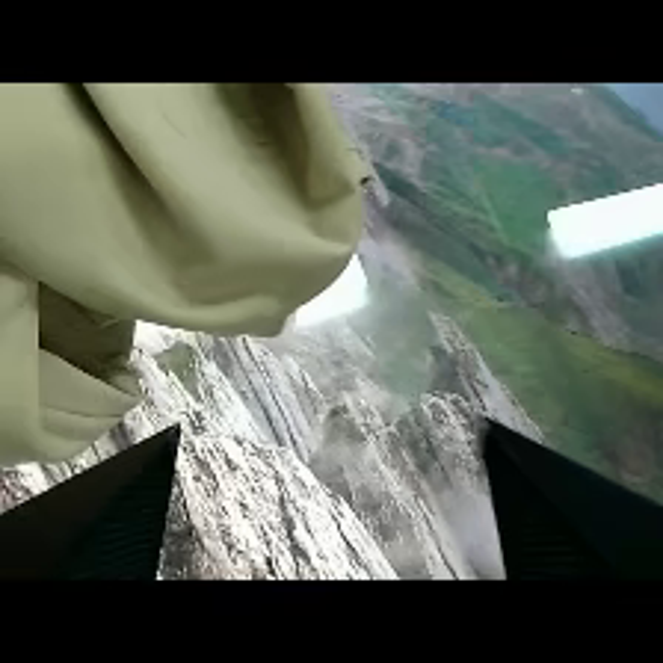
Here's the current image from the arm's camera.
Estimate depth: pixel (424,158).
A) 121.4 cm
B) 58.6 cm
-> B
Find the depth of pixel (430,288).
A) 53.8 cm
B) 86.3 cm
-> A
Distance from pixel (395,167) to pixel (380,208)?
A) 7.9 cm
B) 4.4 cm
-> B
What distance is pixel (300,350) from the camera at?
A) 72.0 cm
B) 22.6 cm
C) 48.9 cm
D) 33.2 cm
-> C
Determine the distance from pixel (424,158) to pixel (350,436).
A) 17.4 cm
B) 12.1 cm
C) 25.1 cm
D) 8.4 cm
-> C
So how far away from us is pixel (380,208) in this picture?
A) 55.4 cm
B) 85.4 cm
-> A
